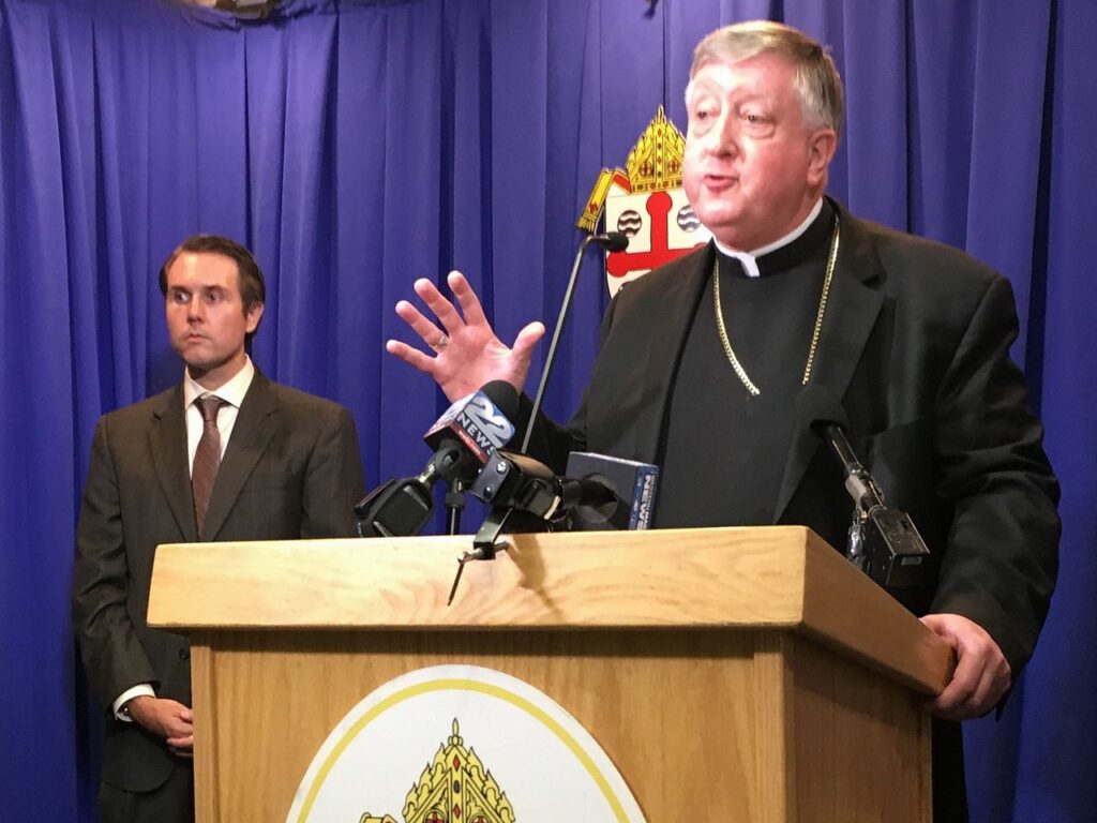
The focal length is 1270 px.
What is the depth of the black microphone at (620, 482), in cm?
136.8
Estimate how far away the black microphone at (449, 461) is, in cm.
123.4
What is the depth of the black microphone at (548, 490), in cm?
113.0
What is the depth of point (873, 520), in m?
1.396
